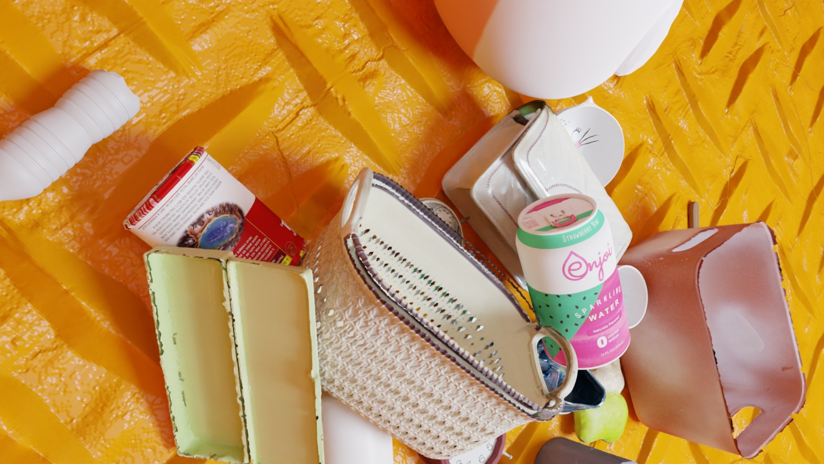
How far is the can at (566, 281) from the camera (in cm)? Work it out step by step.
Edges: (552, 195), (595, 367)
True span: about 17.6 cm
Span in the image = sqrt((595 - 552)^2 + (367 - 195)^2) = 177 px
Focal length: about 590 px
Depth = focal length * true span / span in the image = 590 * 17.6 / 177 = 58.7 cm
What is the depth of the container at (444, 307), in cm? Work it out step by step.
Edges: (330, 221), (550, 419)
True span: about 25.6 cm
Span in the image = sqrt((550 - 330)^2 + (419 - 221)^2) = 296 px
Depth = focal length * true span / span in the image = 590 * 25.6 / 296 = 51.0 cm
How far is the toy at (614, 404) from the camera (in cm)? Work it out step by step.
Edges: (603, 366), (609, 443)
True span: about 9.9 cm
Span in the image = sqrt((609 - 603)^2 + (443 - 366)^2) = 77 px
Depth = focal length * true span / span in the image = 590 * 9.9 / 77 = 75.9 cm
